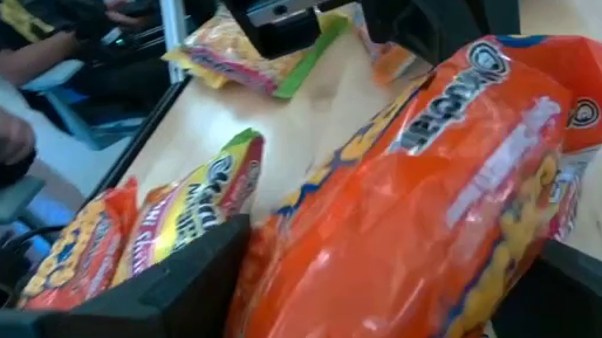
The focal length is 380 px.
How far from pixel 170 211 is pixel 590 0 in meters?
0.317

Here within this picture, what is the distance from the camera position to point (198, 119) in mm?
414

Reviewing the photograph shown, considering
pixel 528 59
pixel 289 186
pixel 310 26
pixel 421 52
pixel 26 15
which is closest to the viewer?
pixel 528 59

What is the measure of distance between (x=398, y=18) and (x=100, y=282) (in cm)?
21.8

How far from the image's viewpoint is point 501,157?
6.6cm

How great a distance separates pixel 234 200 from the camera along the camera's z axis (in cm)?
22.5

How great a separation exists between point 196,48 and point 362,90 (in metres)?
0.198

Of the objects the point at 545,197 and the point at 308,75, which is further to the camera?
the point at 308,75

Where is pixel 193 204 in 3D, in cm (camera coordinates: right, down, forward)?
(-6.0, 2.0, 21.7)

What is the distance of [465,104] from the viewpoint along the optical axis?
0.245 feet

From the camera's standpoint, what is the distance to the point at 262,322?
6.5 centimetres

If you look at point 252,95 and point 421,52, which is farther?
point 252,95

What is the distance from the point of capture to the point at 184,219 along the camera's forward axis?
21.7cm

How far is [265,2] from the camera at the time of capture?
0.562ft

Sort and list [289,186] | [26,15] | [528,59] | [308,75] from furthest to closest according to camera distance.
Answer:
[26,15] > [308,75] > [289,186] > [528,59]

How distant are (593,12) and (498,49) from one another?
23.8 centimetres

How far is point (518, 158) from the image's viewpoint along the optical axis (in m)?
0.067

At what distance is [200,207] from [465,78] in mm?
165

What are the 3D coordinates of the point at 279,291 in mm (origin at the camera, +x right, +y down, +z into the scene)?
(-4, 21, 66)

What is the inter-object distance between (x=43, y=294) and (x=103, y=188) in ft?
0.581

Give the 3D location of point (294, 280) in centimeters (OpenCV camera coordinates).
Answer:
(-0.1, 1.9, 6.5)

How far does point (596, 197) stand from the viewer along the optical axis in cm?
16.8

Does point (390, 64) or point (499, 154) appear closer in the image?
point (499, 154)
